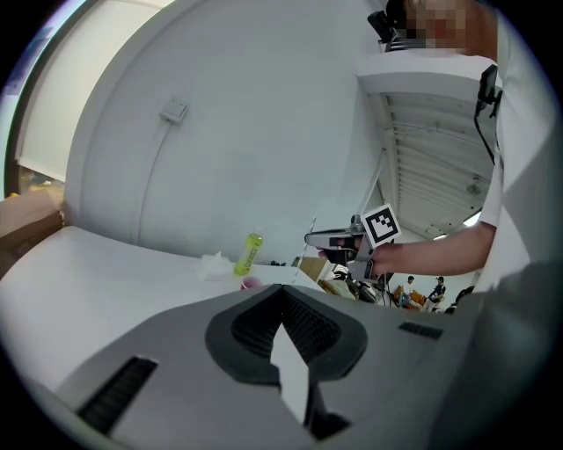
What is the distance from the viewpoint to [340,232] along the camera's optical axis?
0.910 feet

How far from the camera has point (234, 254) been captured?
70.7 cm

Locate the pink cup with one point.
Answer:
(252, 284)

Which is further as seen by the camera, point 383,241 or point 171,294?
point 171,294

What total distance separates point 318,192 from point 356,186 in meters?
0.714

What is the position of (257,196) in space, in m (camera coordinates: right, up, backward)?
(-0.126, 0.140, -0.656)

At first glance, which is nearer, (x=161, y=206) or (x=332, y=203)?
(x=161, y=206)

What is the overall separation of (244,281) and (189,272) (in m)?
0.196

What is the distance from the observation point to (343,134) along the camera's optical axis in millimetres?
865

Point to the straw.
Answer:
(304, 250)

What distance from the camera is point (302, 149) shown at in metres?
0.702

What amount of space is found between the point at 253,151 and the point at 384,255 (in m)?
0.609

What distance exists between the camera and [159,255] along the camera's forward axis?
36.0cm

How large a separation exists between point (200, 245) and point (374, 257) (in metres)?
0.668

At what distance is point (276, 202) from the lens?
2.445 feet

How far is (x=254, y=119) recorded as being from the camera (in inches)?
19.11

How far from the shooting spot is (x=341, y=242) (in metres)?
0.255

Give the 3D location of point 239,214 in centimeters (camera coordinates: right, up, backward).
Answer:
(-21.0, 5.0, -63.6)

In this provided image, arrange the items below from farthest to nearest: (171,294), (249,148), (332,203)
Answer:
(332,203) → (249,148) → (171,294)
